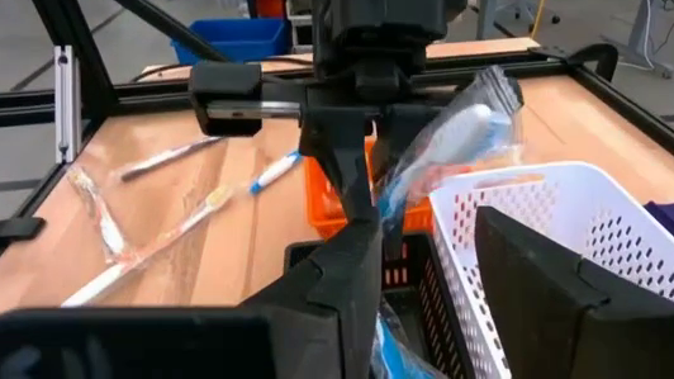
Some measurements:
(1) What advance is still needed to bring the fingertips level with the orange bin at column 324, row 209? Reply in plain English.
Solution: 238 mm more.
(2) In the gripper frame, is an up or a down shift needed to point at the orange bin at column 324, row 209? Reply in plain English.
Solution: It's down.
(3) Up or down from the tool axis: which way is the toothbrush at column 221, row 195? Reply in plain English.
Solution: Go down.
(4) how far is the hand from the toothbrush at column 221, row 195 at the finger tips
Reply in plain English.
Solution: 380 mm, roughly.
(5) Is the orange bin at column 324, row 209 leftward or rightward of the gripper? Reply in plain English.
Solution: Left.
